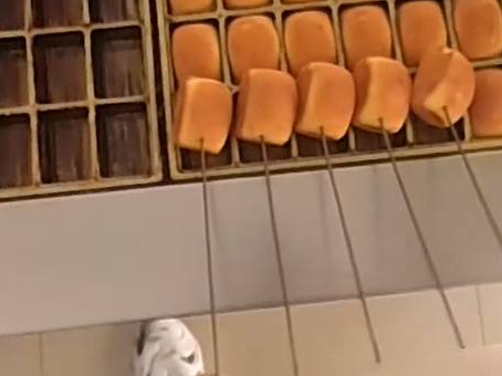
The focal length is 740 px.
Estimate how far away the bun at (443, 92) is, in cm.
58.8
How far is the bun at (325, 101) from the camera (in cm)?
58.4
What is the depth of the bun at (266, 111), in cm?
58.5
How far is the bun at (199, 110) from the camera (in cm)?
58.6
